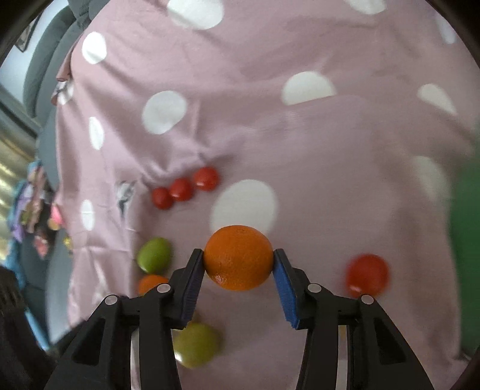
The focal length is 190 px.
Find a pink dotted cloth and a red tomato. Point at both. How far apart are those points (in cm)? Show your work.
Pink dotted cloth: at (332, 115), depth ~ 14.6 cm
Red tomato: at (205, 178), depth ~ 19.3 cm
Difference across the image ~ 13.8 cm
Depth difference = 19.3 - 14.6 = 4.7 cm
Distance = sqrt(difference across the image**2 + depth difference**2) = sqrt(13.8**2 + 4.7**2) = 14.6 cm
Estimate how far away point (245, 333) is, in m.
0.124
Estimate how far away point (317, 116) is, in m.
0.153
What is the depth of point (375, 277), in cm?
8.1
